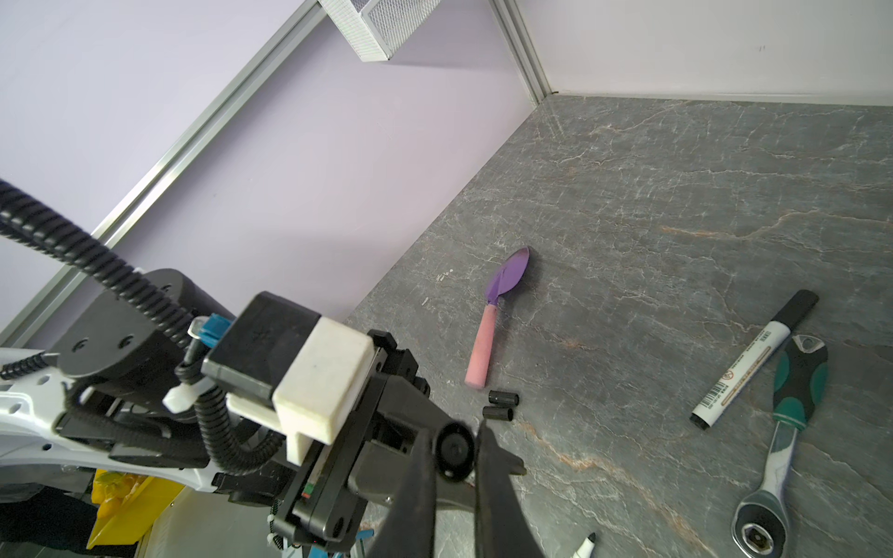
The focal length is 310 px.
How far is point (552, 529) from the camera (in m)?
0.279
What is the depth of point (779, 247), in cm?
28.9
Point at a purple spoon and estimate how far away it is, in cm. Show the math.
Position in the image: (507, 275)
Opposite edges: (468, 385), (515, 251)
Size in the image = sqrt((515 - 468)^2 + (385 - 251)^2) = 142 px
Physical size: about 19.4 cm
Depth = focal length * physical size / size in the image = 310 * 19.4 / 142 = 42.4 cm
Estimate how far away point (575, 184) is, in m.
0.487
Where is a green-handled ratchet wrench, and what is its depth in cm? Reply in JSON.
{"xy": [761, 524], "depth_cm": 20.3}
